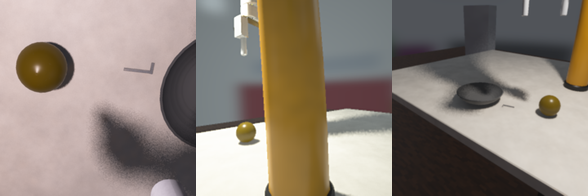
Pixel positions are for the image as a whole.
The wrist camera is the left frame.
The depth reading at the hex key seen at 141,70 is 33.9 centimeters.
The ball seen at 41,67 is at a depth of 28.5 centimeters.
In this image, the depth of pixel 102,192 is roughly 40.4 centimeters.
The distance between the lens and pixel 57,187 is 40.2 centimeters.
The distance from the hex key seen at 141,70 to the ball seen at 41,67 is 12.3 centimeters.
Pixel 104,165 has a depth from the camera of 38.9 centimeters.
